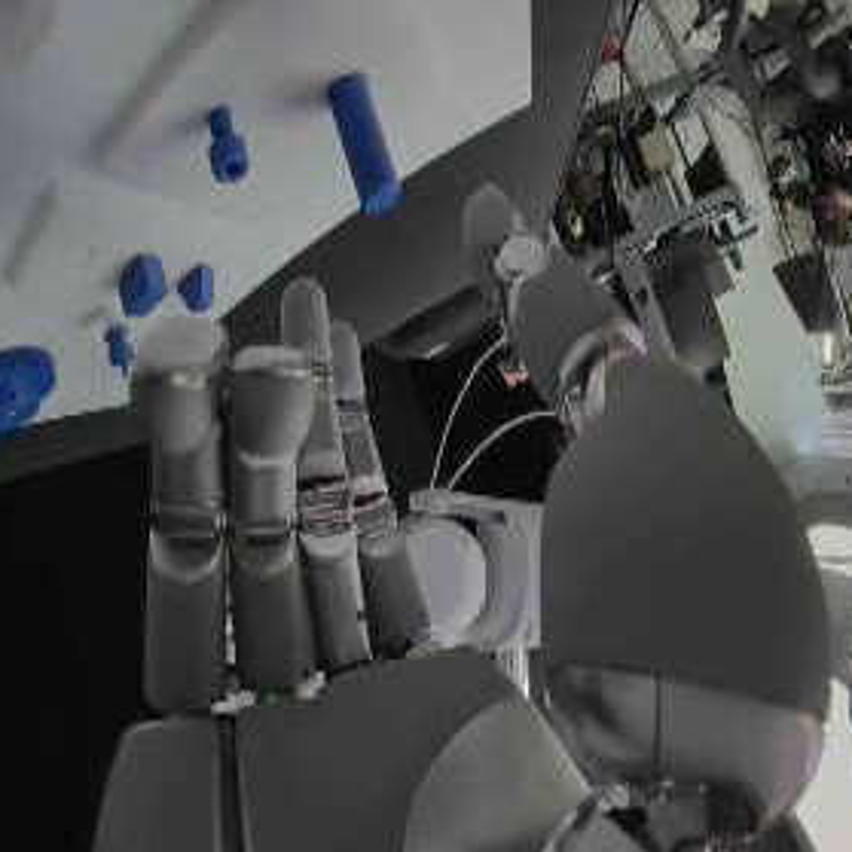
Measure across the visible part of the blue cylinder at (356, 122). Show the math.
Actual span ≈ 4.6 cm
Edges: (342, 77), (384, 207)
Span in the image = √((384 − 342)² + (207 − 77)²) = 137 px
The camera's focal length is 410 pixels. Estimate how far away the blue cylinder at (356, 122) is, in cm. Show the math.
Depth = focal length × actual span ÷ span in the image = 410 × 4.6 ÷ 137 = 13.8 cm
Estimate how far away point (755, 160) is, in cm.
207.1
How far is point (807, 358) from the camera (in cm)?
234.5
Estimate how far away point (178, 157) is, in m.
0.12
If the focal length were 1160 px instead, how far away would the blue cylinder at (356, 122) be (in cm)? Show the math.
Depth = focal length × actual span ÷ span in the image = 1160 × 4.6 ÷ 137 = 38.9 cm
